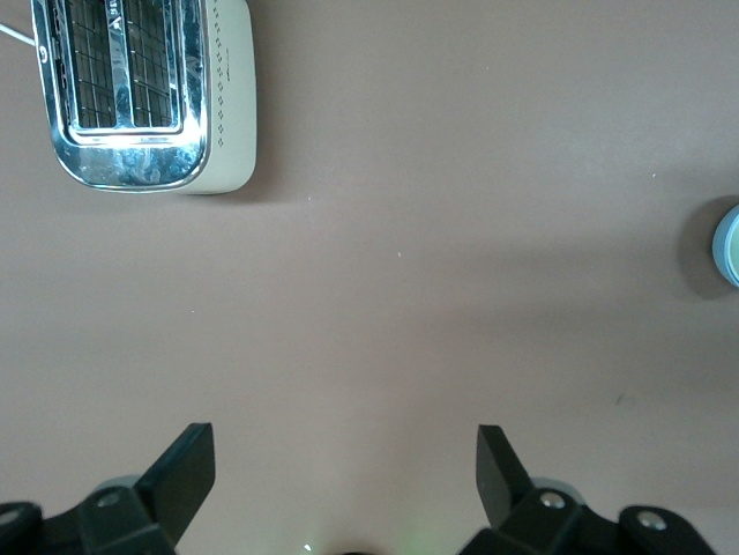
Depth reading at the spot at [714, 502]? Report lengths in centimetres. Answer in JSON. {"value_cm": 65.1}
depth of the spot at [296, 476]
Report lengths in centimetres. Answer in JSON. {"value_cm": 66.5}
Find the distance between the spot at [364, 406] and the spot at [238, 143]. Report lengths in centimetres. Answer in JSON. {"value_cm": 38.7}
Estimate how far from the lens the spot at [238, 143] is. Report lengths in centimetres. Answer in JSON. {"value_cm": 48.8}
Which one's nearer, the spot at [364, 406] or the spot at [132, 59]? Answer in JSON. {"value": "spot at [132, 59]"}
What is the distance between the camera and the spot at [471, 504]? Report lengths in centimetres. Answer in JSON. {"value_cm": 66.5}
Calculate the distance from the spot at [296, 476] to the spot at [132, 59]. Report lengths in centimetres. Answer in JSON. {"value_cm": 56.8}
